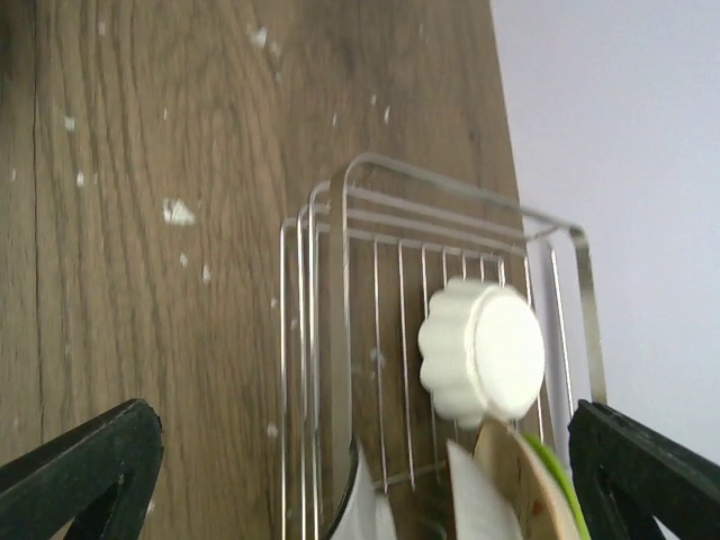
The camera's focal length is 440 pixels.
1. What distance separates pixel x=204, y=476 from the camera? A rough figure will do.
27 centimetres.
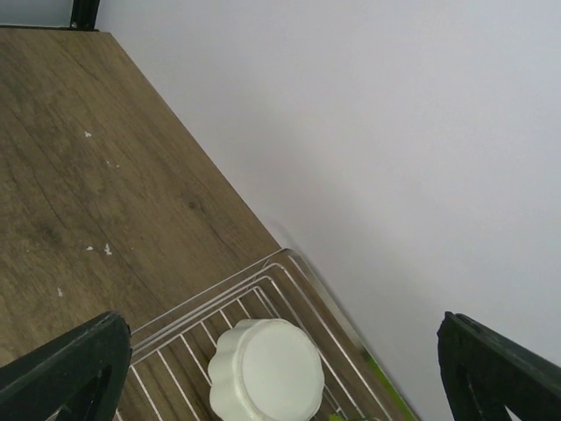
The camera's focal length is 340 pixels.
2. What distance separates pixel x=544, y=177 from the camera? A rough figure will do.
34 centimetres.
